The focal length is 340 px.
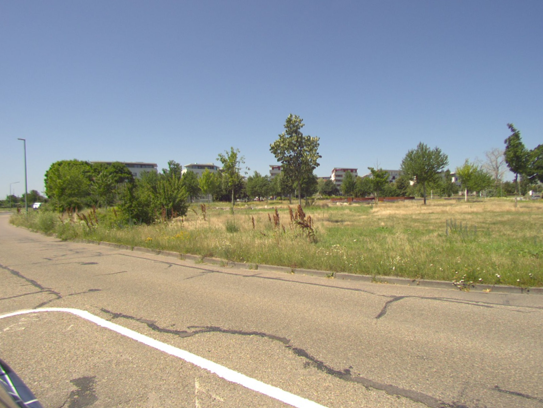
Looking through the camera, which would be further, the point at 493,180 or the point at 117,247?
the point at 493,180

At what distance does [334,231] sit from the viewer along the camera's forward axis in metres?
14.0

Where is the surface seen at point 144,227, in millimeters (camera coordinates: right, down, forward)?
(-5964, 1084, 15953)

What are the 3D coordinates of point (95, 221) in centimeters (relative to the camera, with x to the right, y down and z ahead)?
(-991, 97, 1923)

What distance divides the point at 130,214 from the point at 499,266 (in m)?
15.8

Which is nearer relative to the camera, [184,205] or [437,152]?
[184,205]

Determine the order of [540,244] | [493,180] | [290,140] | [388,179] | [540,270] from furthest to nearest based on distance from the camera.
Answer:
[493,180], [388,179], [290,140], [540,244], [540,270]

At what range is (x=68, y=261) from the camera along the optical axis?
32.3 ft

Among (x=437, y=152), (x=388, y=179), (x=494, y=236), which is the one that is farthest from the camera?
(x=437, y=152)

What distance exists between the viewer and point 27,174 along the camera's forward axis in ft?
115

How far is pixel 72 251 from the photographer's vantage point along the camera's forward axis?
1252 cm

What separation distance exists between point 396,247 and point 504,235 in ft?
13.5

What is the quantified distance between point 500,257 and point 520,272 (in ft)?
6.46

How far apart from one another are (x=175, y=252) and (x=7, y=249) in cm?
819

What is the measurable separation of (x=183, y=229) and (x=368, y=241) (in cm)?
823

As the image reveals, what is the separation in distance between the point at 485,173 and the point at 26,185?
76.3 meters

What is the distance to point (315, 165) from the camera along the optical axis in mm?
17934

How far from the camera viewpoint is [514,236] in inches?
421

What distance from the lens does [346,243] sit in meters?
10.3

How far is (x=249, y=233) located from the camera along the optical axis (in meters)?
12.0

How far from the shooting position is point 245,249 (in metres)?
9.34

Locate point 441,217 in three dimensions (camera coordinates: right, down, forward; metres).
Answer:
(10.64, 0.80, 21.22)

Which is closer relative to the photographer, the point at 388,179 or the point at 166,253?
the point at 166,253
